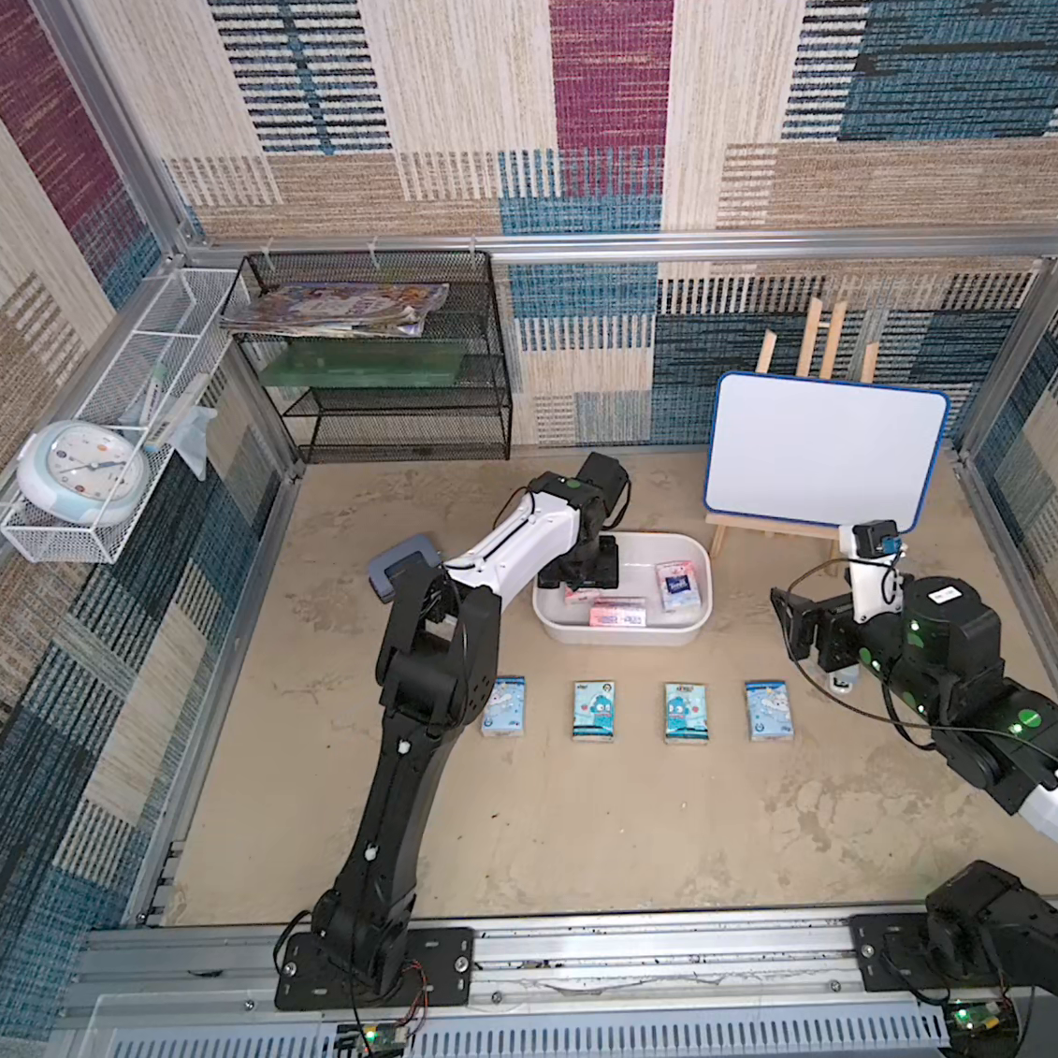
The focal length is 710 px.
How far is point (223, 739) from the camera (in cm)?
92.7
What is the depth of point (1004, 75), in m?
0.815
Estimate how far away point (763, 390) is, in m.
0.933
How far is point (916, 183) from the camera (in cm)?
91.9
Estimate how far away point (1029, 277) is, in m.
1.029
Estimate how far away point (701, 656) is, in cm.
96.8
